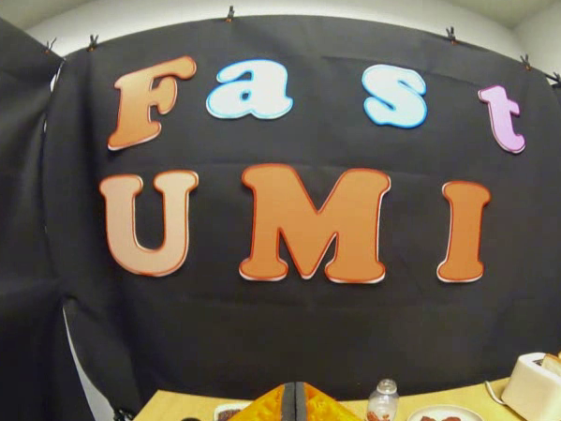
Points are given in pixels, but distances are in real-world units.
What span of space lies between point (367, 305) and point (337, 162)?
401mm

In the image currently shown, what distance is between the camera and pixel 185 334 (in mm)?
715

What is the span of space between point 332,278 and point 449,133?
0.554m

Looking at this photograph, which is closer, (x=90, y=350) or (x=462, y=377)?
(x=462, y=377)

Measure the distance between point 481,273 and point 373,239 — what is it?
0.348 m

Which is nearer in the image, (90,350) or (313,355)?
(313,355)

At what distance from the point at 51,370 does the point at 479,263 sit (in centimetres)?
134.4

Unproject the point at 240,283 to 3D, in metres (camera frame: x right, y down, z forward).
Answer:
(-0.100, 0.200, 0.703)

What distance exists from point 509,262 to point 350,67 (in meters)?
0.766

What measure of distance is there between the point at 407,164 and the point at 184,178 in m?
0.559

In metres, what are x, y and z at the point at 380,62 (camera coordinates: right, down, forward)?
(0.279, -0.503, 0.741)

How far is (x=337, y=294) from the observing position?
2.237 feet

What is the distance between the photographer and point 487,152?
2.320 ft

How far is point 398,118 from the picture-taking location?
0.716 m

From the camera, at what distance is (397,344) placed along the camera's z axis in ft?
2.166

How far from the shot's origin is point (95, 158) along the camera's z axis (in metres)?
0.771

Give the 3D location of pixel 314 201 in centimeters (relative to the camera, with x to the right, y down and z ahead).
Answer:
(7.8, -2.6, 69.4)

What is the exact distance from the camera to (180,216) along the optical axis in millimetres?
720

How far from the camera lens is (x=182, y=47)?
769mm

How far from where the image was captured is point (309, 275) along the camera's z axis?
0.685 meters

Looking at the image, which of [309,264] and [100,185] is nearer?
[309,264]
